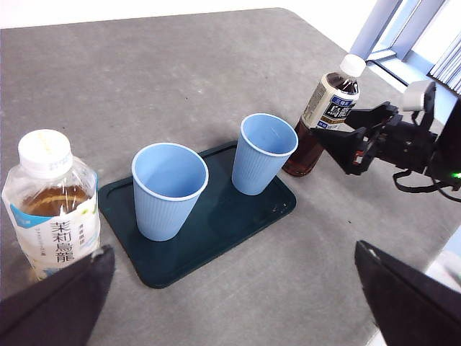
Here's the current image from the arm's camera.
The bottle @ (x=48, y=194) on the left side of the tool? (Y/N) Y
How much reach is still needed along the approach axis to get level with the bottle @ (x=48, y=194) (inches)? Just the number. 4.0
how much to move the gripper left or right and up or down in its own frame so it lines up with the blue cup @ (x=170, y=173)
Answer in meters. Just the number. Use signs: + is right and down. [-0.083, 0.071]
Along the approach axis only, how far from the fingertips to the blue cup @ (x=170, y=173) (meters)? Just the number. 0.277
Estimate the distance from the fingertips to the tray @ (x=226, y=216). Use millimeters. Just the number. 350
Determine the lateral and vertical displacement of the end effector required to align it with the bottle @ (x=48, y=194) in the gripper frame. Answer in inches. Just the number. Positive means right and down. [-5.1, 0.8]
